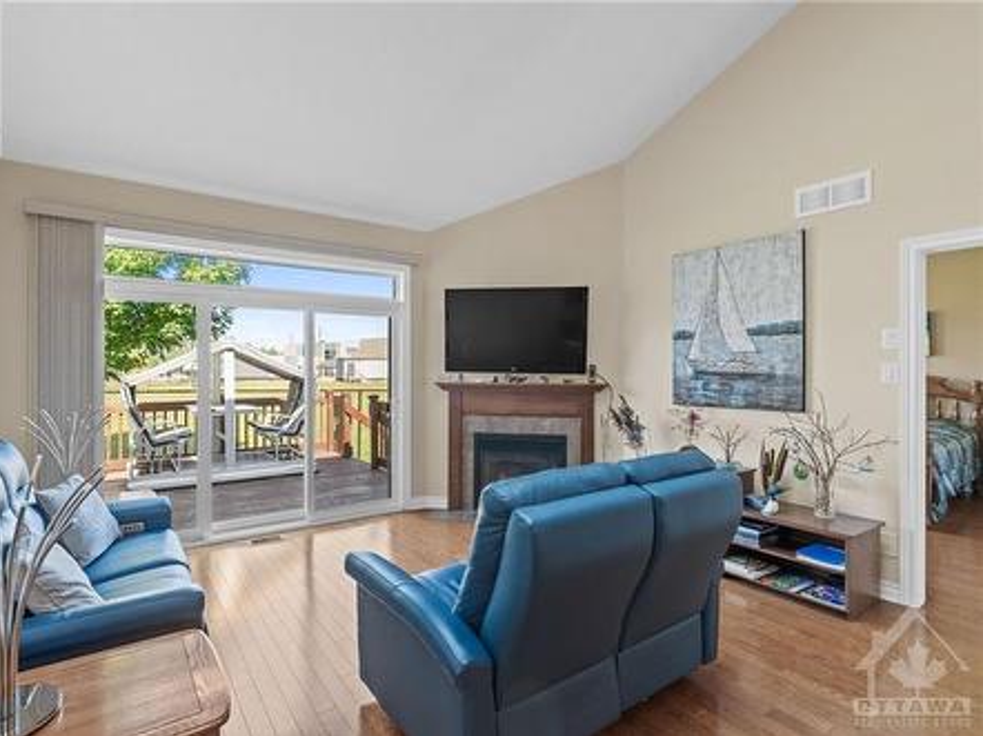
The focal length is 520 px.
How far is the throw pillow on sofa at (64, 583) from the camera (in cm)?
177.8
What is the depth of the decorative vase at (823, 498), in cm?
319.7
